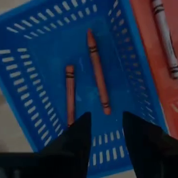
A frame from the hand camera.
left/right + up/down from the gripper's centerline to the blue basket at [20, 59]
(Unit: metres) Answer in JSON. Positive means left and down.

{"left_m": 0.084, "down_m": -0.031}

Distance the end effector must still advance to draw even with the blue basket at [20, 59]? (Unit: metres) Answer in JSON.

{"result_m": 0.063}

